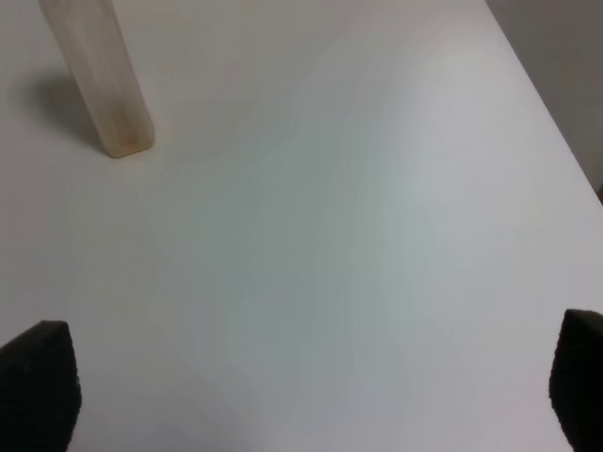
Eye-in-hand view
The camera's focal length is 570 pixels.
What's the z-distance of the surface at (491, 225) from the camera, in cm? 41.6 centimetres
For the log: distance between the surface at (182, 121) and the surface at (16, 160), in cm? 13.3 centimetres
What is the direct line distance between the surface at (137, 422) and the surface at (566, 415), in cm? 26.9 centimetres
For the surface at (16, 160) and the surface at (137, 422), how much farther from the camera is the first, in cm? 12.3 centimetres
